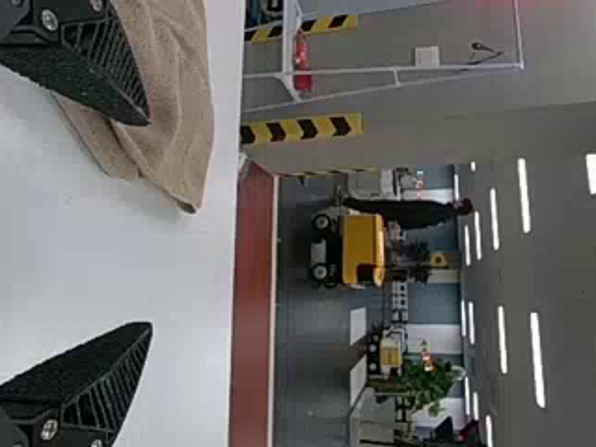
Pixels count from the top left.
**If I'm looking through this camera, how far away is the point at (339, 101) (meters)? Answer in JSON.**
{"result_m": 2.225}

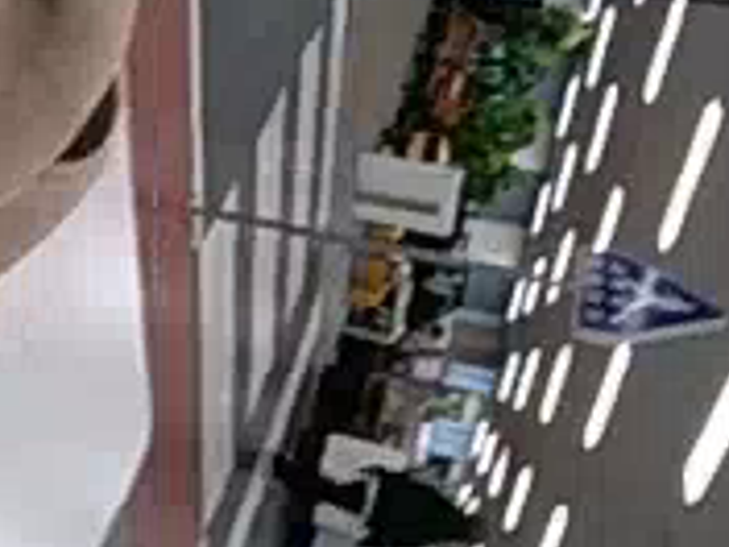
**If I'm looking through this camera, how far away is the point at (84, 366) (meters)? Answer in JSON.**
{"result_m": 0.712}

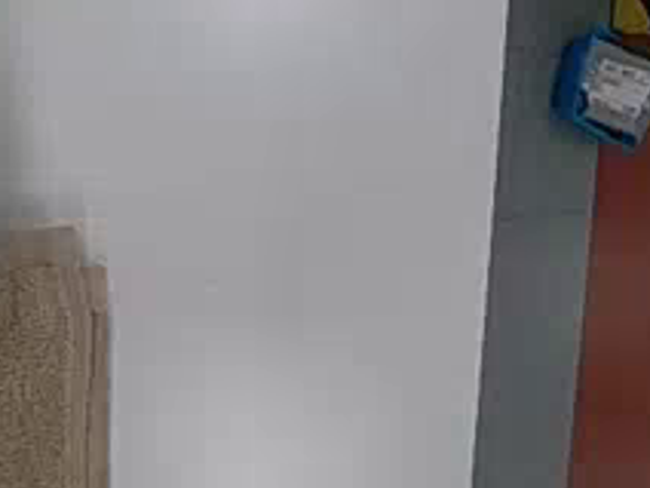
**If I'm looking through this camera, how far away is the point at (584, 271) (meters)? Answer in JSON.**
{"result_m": 2.022}

